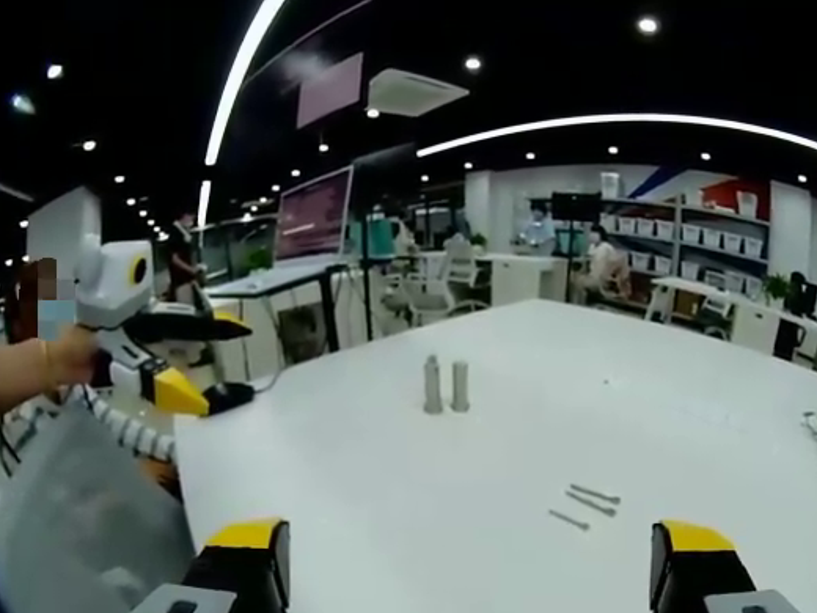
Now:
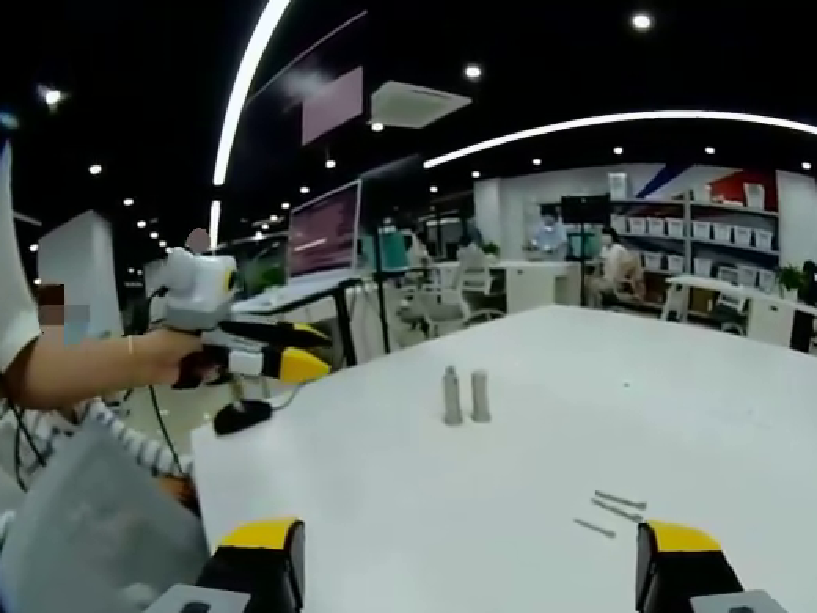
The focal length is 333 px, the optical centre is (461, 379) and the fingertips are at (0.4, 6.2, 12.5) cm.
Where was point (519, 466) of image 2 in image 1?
[497, 456]
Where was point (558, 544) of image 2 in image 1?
[537, 538]
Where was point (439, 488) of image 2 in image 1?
[417, 476]
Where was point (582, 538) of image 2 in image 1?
[557, 530]
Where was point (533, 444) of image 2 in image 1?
[511, 435]
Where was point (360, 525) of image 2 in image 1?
[340, 512]
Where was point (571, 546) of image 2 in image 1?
[549, 539]
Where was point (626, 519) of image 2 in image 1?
[599, 512]
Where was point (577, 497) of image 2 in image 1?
[553, 489]
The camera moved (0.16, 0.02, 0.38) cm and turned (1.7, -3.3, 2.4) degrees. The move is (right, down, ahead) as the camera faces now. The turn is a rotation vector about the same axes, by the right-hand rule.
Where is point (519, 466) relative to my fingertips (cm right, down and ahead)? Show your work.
In image 1: (497, 456)
Lens distortion: small
Corrected for the turn = (497, 456) rotated by (-1.7, 3.3, -2.4) degrees = (520, 465)
Parallax in x = 520 − 519 = 1 px, too small to triangulate
Depth ≈ 33.7 cm
Right of the camera ≈ 6.1 cm
Down from the camera ≈ 9.1 cm
Offset = (right, down, depth) − fingertips = (6.1, 9.1, 33.7) − (0.4, 6.2, 12.5) = (5.7, 2.9, 21.2) cm
Between the fingers? no
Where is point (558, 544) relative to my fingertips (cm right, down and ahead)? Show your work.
In image 1: (537, 538)
Lens distortion: too large to triangulate
Depth ≈ 23.4 cm
Right of the camera ≈ 7.7 cm
Down from the camera ≈ 13.2 cm
Offset = (right, down, depth) − fingertips = (7.7, 13.2, 23.4) − (0.4, 6.2, 12.5) = (7.3, 7.0, 10.9) cm
Between the fingers? no
